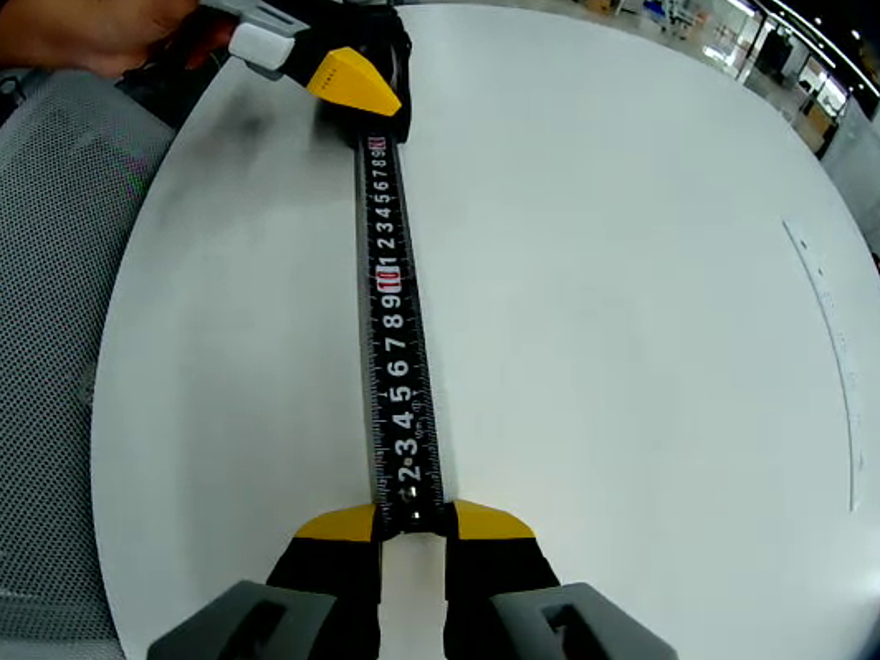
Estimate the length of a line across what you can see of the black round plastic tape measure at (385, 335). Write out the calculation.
Actual size ≈ 2.2 cm
Edges: (363, 338), (422, 331)
Size in the image = √((422 - 363)² + (338 - 331)²) = 59 px
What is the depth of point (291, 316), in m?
0.15
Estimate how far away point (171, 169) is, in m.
0.20
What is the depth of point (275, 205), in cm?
17.9
